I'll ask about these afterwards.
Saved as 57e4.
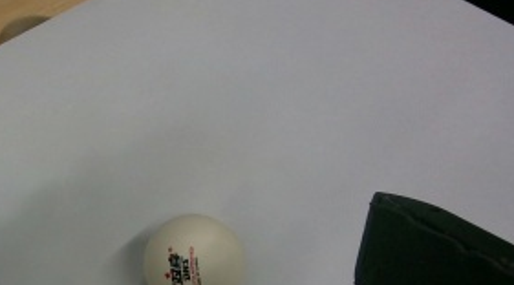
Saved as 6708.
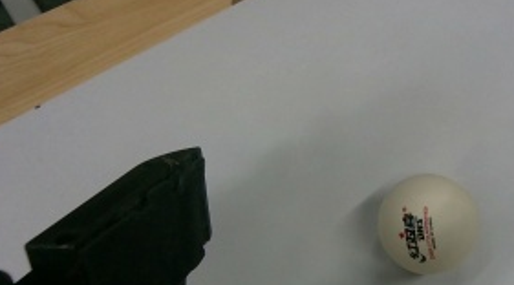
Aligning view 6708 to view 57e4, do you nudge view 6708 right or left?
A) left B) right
A

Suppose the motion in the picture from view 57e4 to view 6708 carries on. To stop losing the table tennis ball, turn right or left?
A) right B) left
A

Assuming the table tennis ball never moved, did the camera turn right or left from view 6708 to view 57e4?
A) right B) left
A

